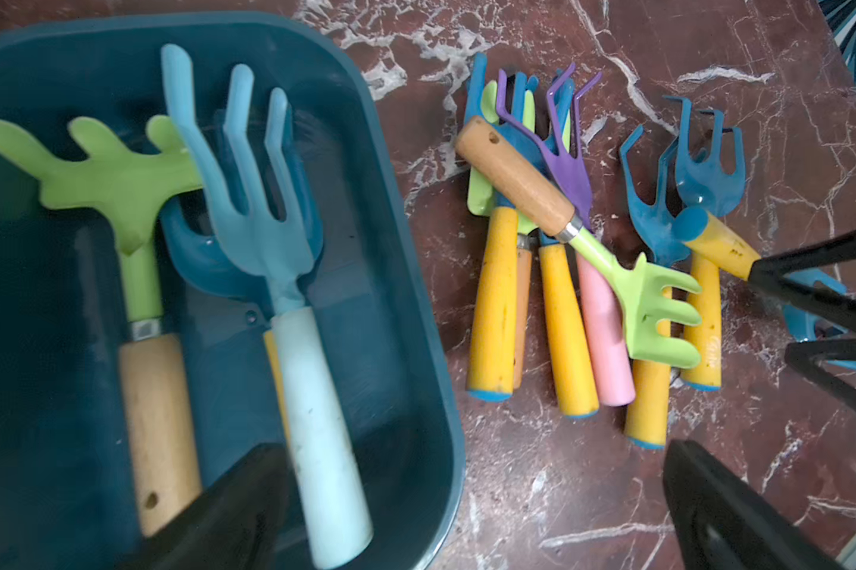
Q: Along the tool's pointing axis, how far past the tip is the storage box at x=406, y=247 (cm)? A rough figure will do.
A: 10 centimeters.
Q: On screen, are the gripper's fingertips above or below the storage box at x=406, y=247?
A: Below.
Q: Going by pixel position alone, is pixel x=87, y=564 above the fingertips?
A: No.
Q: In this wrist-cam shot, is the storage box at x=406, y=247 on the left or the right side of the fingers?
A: Left.
